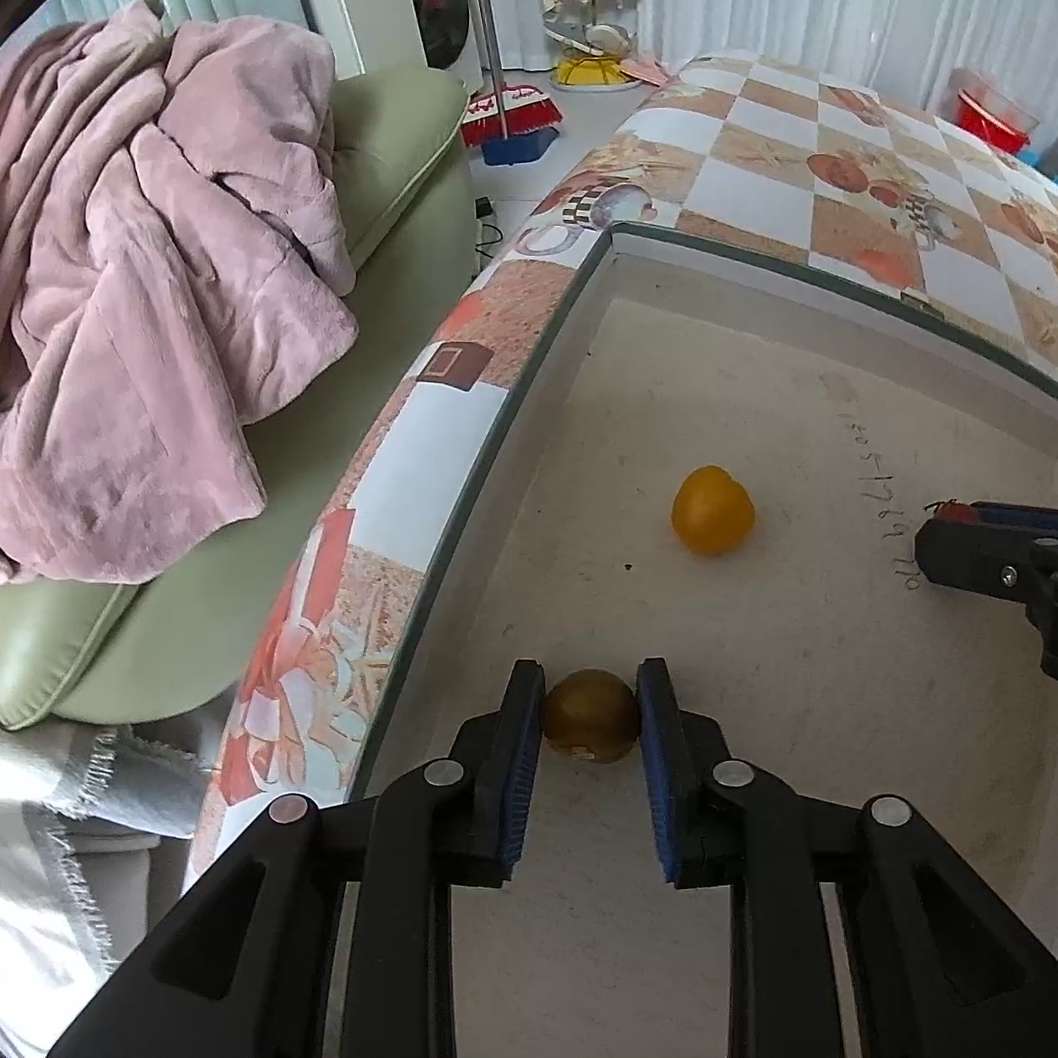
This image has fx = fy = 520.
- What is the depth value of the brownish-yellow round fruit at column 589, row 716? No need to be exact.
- 11 cm
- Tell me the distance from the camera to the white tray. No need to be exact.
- 13 cm
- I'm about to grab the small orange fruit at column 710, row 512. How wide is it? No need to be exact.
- 2 cm
